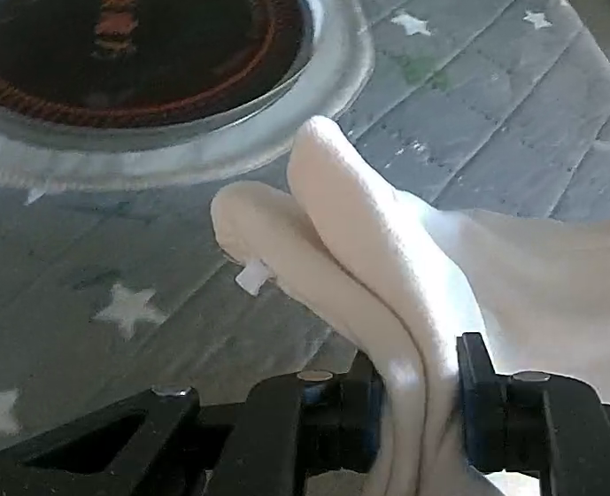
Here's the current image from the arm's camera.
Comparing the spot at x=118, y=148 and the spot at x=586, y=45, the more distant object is the spot at x=586, y=45.
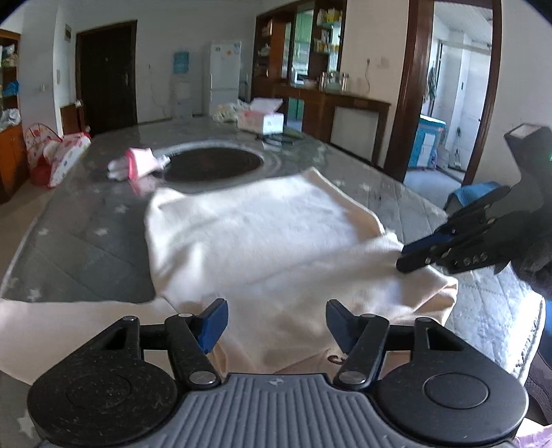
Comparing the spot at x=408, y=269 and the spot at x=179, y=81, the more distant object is the spot at x=179, y=81.
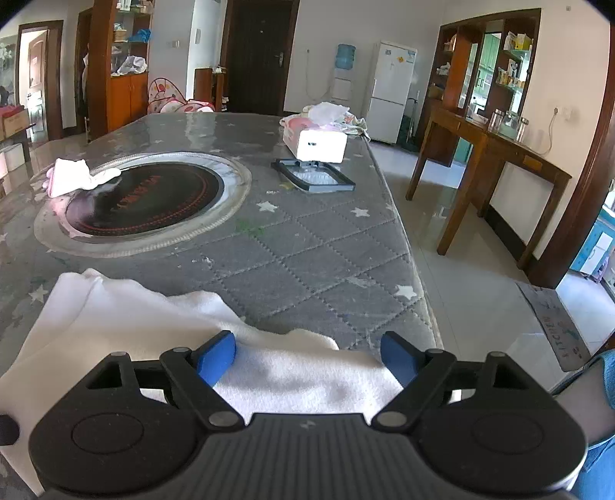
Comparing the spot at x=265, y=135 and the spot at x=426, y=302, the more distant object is the spot at x=265, y=135.
